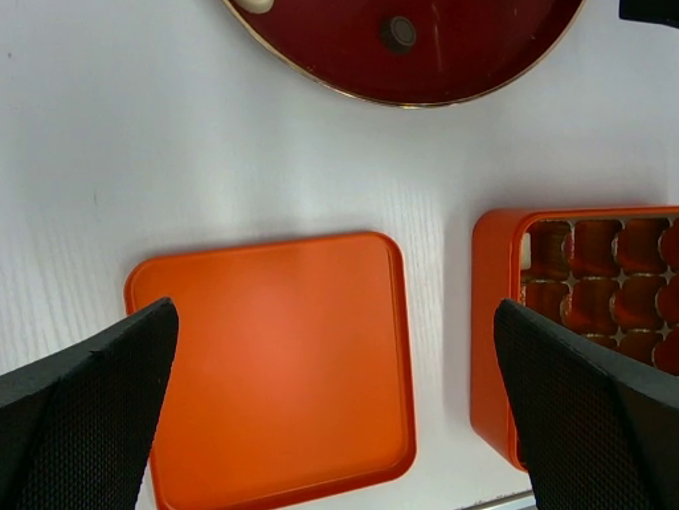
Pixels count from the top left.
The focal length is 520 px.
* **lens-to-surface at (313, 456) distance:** 37.6 cm
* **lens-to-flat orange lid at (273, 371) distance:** 36.1 cm
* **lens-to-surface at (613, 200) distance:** 41.6 cm
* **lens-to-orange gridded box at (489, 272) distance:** 36.9 cm
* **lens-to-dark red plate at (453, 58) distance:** 36.3 cm
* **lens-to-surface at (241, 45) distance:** 33.1 cm
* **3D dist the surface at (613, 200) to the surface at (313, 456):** 30.9 cm
